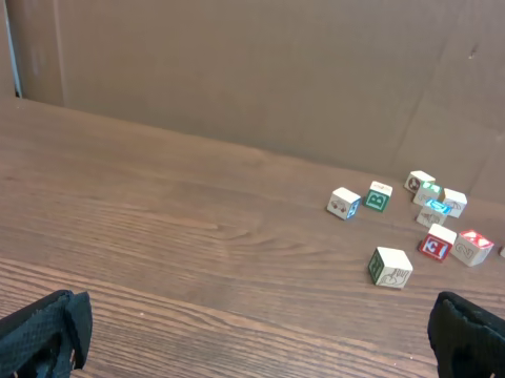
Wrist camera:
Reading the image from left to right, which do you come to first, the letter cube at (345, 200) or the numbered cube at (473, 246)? the letter cube
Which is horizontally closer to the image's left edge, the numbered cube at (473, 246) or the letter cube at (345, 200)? the letter cube
